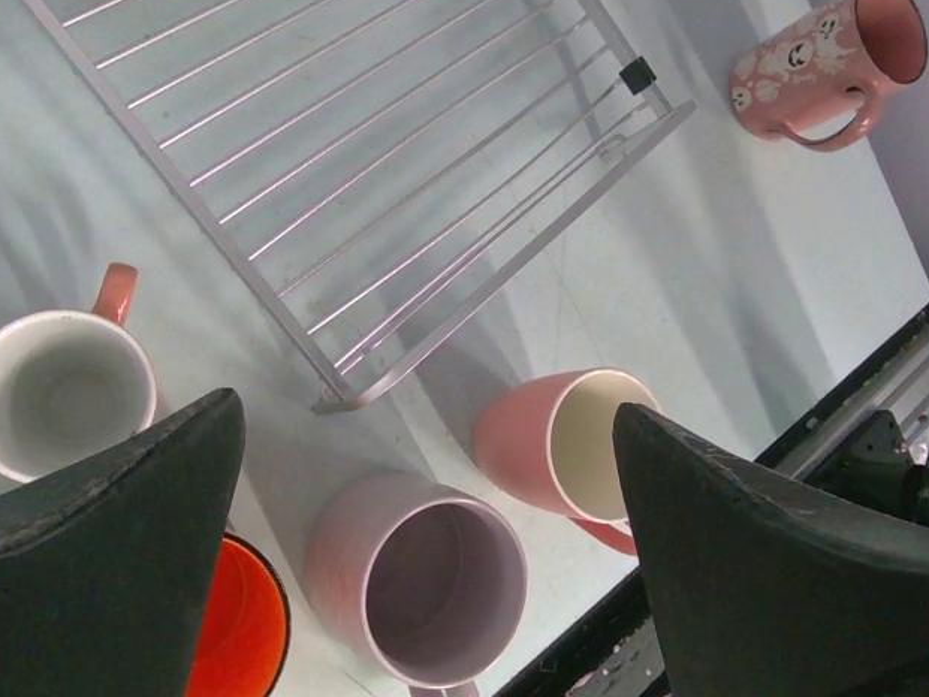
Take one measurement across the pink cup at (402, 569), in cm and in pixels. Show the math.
Actual size: about 11.8 cm
Edges: (321, 519), (511, 637)
Apparent size = sqrt((511 - 321)^2 + (637 - 519)^2) = 224 px
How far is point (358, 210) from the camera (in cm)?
40.8
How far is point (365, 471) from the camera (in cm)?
38.8
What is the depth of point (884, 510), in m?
0.50
